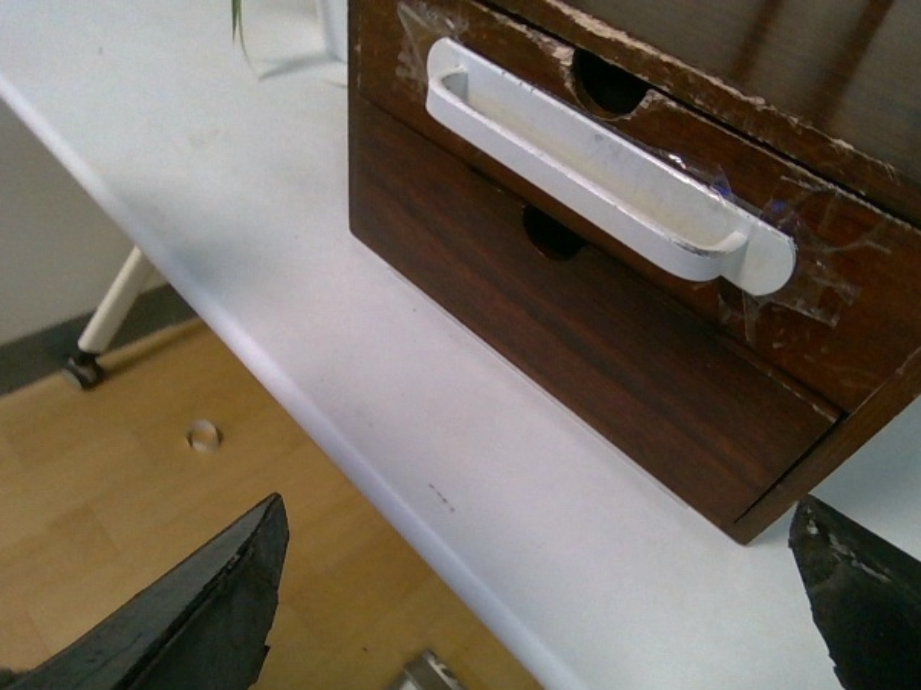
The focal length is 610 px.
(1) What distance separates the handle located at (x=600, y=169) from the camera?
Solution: The depth is 0.271 meters.
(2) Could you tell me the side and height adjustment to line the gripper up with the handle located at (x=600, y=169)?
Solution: Translate 0.046 meters to the right and 0.013 meters up.
